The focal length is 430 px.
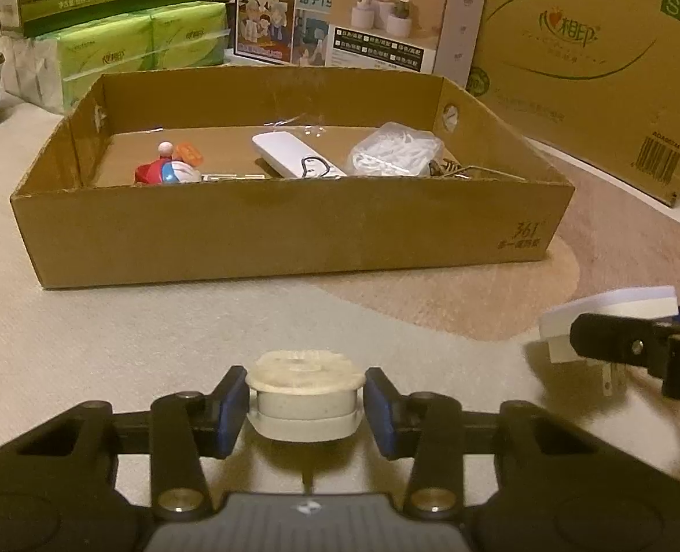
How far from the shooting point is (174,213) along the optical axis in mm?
193

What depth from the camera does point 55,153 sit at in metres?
0.214

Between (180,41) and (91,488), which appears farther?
(180,41)

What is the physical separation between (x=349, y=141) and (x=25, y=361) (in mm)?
317

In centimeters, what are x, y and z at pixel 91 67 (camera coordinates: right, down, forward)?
(-26.7, -22.8, 37.3)

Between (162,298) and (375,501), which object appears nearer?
(375,501)

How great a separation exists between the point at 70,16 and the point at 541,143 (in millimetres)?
595

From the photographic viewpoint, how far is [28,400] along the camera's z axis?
6.11 inches

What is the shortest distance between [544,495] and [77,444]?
0.284 ft

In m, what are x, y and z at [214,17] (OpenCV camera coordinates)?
(-0.164, -0.350, 0.489)

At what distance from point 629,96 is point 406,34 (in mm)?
273

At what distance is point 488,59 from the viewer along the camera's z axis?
0.462 m

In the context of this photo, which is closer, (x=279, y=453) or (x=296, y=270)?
(x=279, y=453)

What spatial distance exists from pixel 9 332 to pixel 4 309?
2.0 centimetres

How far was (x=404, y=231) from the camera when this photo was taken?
0.236m

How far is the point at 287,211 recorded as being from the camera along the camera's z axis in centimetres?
20.9

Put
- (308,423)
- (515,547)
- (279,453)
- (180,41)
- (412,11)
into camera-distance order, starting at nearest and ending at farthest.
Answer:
(515,547) → (308,423) → (279,453) → (412,11) → (180,41)

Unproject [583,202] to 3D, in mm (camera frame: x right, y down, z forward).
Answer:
(243, -72, 378)

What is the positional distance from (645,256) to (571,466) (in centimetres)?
35.8

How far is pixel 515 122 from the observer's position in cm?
48.9

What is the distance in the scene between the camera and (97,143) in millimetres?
303

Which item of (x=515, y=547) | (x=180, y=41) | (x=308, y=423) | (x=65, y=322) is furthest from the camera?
(x=180, y=41)

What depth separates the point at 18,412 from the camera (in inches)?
5.86
